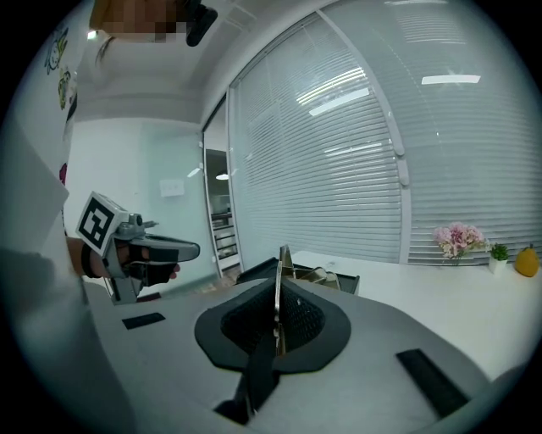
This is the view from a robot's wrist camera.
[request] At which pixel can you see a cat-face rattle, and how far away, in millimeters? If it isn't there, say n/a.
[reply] n/a
[request] Give a pixel on any container, and its distance along the optical axis in millimeters. If it isn't there, say n/a.
[reply] 254,273, 314 millimetres
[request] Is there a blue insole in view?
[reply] Nope
